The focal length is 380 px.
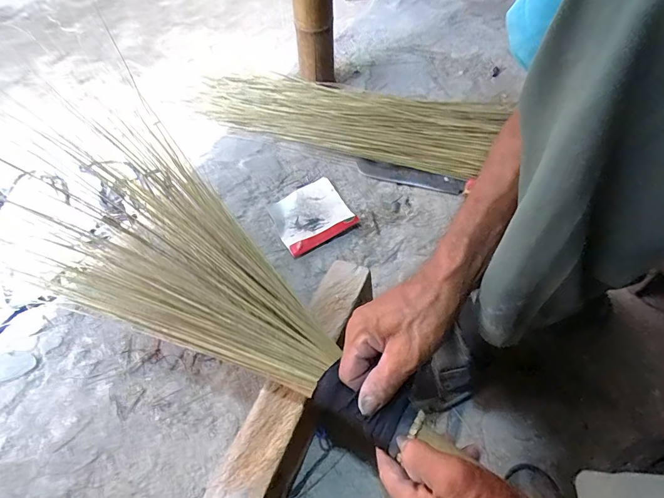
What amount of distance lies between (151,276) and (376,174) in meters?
0.447

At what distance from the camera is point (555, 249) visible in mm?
237

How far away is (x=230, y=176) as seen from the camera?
74.4cm

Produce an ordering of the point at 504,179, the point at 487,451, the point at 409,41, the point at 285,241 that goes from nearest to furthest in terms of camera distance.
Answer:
the point at 504,179, the point at 487,451, the point at 285,241, the point at 409,41

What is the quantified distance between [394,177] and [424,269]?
15.61 inches

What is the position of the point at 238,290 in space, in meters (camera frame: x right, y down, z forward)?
(-0.099, 0.044, 0.407)

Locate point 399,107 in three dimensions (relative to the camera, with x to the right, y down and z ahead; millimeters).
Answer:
(136, -286, 770)

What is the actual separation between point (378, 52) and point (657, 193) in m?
0.909

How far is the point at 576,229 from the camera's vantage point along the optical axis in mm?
225

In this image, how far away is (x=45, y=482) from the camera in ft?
1.502

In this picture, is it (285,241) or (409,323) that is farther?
(285,241)

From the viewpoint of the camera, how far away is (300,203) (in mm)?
690

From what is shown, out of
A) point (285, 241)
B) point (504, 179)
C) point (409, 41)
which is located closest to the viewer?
point (504, 179)

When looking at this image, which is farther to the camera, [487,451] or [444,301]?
[487,451]

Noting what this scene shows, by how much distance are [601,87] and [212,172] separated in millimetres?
694

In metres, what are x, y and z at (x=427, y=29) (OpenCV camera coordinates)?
(0.266, -0.612, 1.062)

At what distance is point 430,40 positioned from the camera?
40.72 inches

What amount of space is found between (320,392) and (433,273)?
154mm

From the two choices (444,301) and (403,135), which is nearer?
(444,301)

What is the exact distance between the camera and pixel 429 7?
3.713 ft

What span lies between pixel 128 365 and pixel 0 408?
166 mm

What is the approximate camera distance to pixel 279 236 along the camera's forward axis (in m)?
0.652

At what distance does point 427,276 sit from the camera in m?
0.334
